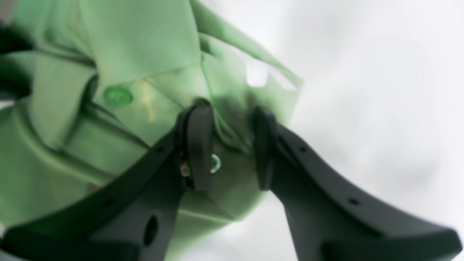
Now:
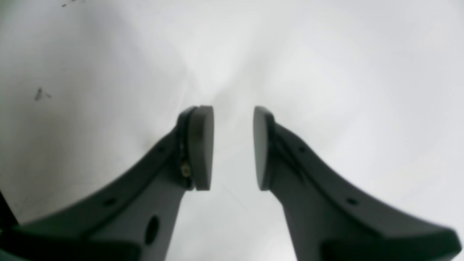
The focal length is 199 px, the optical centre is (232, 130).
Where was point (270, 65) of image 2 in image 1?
[291, 22]
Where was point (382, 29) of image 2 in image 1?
out of view
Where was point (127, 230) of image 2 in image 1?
on the gripper
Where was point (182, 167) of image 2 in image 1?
on the gripper
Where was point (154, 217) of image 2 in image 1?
on the gripper
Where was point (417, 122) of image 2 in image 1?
out of view
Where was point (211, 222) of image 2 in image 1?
out of view
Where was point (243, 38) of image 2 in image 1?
out of view
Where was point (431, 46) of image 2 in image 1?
out of view
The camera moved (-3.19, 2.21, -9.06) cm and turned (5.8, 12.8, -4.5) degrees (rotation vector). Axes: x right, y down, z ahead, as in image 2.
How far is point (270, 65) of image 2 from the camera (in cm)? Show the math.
Match in image 1: (291, 22)
Lens distortion: small
Without the rotation = (291, 22) rotated by (-5.8, -12.8, 4.5) degrees = (250, 53)
Disparity in x = 250 - 270 = -20 px
Pixels from centre = 250 - 232 = 18 px
Depth = (focal length * move right - pixels from centre * move ahead) / disparity = (199 * (-3.19) - 18 * (-9.06)) / (-20) = (-634.81 - (-163.08)) / (-20) = -471.73 / (-20) = 23.6 cm
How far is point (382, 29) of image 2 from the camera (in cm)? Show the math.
Match in image 1: out of view, so can't triangulate
Depth ≈ 25.9 cm
